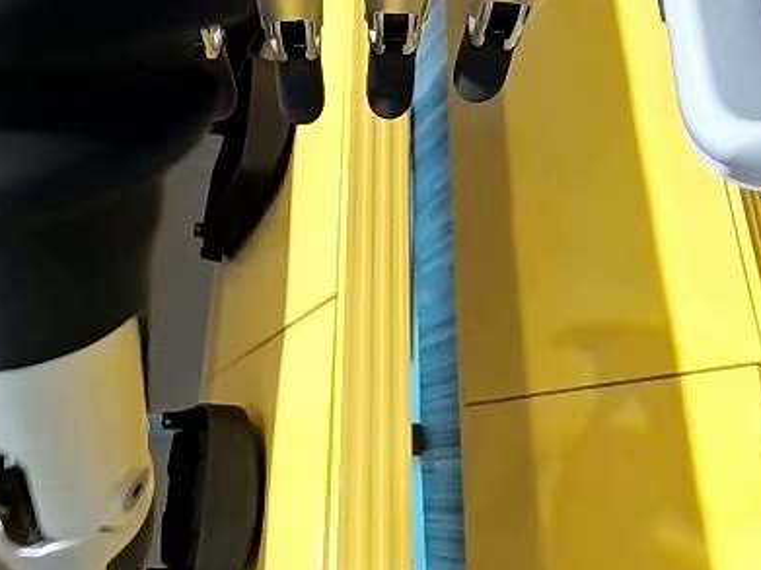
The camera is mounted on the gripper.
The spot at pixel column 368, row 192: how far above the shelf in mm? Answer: 345
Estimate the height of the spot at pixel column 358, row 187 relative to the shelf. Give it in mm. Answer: 350
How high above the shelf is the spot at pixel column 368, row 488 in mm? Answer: 346
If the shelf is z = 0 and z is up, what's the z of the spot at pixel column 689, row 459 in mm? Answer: 0
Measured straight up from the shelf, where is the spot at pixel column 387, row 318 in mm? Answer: 335
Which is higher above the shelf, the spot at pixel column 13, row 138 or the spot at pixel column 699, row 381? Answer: spot at pixel column 13, row 138
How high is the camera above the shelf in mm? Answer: 465
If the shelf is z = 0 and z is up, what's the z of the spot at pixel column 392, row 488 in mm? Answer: 333
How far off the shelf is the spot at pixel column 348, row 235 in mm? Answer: 355
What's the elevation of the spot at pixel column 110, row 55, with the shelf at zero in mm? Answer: 467
